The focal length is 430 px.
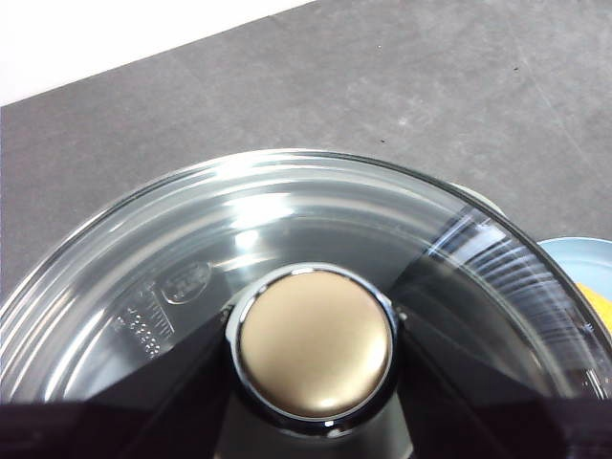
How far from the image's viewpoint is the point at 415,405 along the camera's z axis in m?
0.111

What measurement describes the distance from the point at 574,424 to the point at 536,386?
4.01 inches

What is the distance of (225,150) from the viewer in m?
0.445

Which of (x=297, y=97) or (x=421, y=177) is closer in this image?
(x=421, y=177)

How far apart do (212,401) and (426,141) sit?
40.0cm

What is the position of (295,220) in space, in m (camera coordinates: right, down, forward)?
(-0.007, -0.004, 0.176)

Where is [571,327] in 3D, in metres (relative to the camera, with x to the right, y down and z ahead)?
(0.088, 0.033, 0.149)

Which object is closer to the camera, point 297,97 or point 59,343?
point 59,343

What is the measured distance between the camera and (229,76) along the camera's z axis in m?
0.525

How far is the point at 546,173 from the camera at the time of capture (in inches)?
16.82

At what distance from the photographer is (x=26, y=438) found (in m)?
0.052

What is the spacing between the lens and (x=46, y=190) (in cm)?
41.5

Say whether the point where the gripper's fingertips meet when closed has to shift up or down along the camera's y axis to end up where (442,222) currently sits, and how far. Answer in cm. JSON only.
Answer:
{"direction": "up", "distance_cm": 3.0}

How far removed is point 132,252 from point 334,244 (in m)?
0.077

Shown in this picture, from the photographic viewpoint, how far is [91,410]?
0.203 ft

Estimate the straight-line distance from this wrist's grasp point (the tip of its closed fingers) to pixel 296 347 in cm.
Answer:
3.0

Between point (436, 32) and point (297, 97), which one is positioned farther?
point (436, 32)

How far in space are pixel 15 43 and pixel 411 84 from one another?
440 mm

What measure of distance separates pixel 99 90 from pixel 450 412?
0.542 m

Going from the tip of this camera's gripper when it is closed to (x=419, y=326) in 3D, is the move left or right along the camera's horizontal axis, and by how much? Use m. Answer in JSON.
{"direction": "right", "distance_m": 0.027}

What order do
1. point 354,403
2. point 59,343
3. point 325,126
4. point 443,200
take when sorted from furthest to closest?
1. point 325,126
2. point 443,200
3. point 59,343
4. point 354,403

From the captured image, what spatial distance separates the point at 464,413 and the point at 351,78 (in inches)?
19.23

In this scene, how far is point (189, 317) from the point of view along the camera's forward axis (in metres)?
0.162

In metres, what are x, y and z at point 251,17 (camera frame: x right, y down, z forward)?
(-0.086, -0.300, 0.615)

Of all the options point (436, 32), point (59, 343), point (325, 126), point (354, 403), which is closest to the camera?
point (354, 403)

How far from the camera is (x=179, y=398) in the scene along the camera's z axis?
0.297ft

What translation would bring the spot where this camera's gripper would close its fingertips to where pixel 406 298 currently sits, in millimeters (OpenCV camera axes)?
(36, -1, 32)
